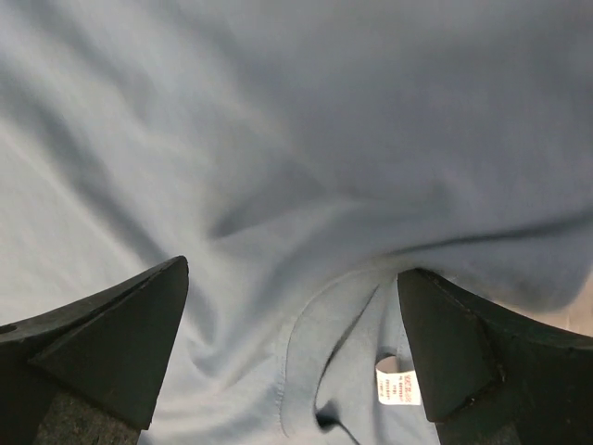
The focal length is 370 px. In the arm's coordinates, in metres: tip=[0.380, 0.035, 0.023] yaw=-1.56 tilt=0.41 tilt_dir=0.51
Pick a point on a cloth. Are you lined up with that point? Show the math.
Cloth: pixel (318, 148)
Going straight down, the gripper lands at: (297, 251)
Offset right in the picture ≈ 0.010 m
Offset up in the picture ≈ 0.047 m
Picture right, in the arm's axes = (cos(yaw), sin(yaw)) = (cos(-1.56), sin(-1.56)) = (0.011, -1.000)
Picture up, in the arm's axes = (-sin(yaw), cos(yaw)) = (1.000, 0.011)
Move = offset right × picture right + offset up × picture up = 0.010 × (0.011, -1.000) + 0.047 × (1.000, 0.011) = (0.047, -0.009) m
New position = tip + move = (0.380, 0.035) + (0.047, -0.009) = (0.427, 0.026) m
Length of the move = √(0.047² + (-0.009)²) = 0.048 m
Lined up (within 0.02 m)? 0.048 ≥ 0.02, so no
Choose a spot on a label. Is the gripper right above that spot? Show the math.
Label: pixel (398, 388)
Going straight down, the gripper lands at: (297, 251)
Offset right in the picture ≈ 0.052 m
Offset up in the picture ≈ -0.072 m
Picture right, in the arm's axes = (cos(yaw), sin(yaw)) = (cos(-1.56), sin(-1.56)) = (0.011, -1.000)
Picture up, in the arm's axes = (-sin(yaw), cos(yaw)) = (1.000, 0.011)
Move = offset right × picture right + offset up × picture up = 0.052 × (0.011, -1.000) + (-0.072) × (1.000, 0.011) = (-0.071, -0.053) m
New position = tip + move = (0.380, 0.035) + (-0.071, -0.053) = (0.309, -0.018) m
Length of the move = √((-0.071)² + (-0.053)²) = 0.089 m
Lined up (within 0.02 m)? 0.089 ≥ 0.02, so no
